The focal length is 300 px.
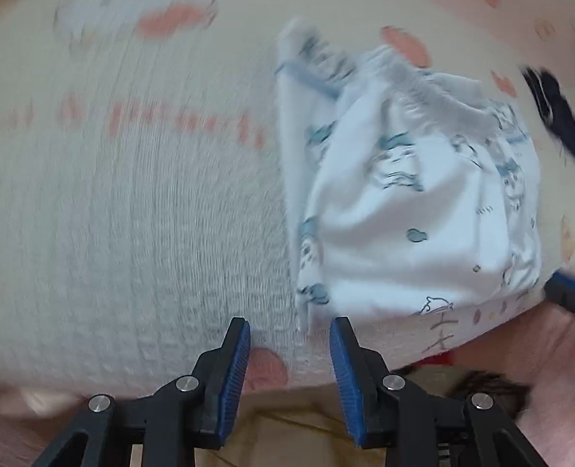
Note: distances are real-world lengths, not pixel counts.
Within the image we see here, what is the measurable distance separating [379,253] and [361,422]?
4.15 inches

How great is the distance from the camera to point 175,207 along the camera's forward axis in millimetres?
147

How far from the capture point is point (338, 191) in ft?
0.508

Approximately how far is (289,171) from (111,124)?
0.359ft

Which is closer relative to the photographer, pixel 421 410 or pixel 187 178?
pixel 421 410

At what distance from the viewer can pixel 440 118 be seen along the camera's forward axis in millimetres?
196

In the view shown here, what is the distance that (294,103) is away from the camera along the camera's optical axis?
0.176 metres

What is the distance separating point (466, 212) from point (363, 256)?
3.13 inches

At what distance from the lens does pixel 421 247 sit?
0.156 metres

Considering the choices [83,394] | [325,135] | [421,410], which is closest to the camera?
[421,410]

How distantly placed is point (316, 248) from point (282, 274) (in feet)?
0.080

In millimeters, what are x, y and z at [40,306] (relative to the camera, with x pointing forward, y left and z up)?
(115, 134, -36)

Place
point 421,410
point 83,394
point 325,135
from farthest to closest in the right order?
point 325,135, point 83,394, point 421,410

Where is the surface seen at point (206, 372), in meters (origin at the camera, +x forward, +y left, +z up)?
(0.084, 0.026, -0.044)

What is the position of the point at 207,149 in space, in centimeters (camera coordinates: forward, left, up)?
(15.8, 4.5, 4.8)

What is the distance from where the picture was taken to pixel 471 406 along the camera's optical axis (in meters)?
0.059

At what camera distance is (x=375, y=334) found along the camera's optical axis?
6.52 inches

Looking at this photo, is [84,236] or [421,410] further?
[84,236]

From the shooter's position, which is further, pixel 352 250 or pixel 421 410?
pixel 352 250

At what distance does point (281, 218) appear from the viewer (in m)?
0.164

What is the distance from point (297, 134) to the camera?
0.172m

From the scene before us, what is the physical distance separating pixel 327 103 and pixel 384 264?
0.113 meters

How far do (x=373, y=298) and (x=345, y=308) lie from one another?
0.017 metres
